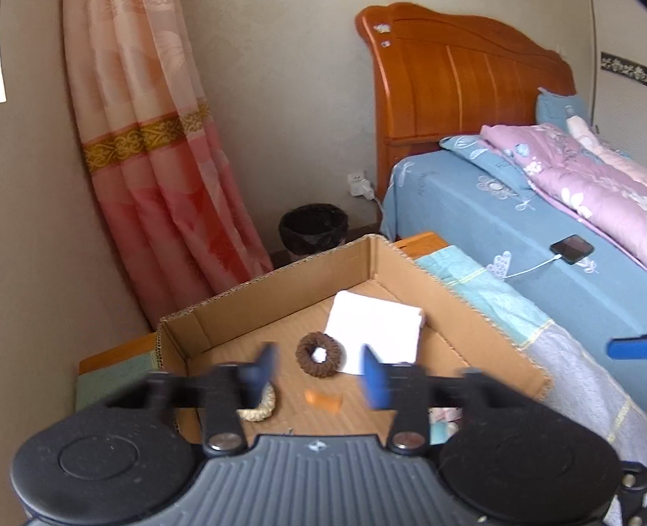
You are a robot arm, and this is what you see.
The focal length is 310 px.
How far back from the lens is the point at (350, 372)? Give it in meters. 0.276 meters
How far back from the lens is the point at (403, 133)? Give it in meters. 1.063 meters
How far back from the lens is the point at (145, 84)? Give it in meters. 0.495 meters
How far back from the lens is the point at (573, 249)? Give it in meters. 0.599 meters
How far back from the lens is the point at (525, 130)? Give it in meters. 0.921 meters
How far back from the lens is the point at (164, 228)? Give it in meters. 0.644 meters
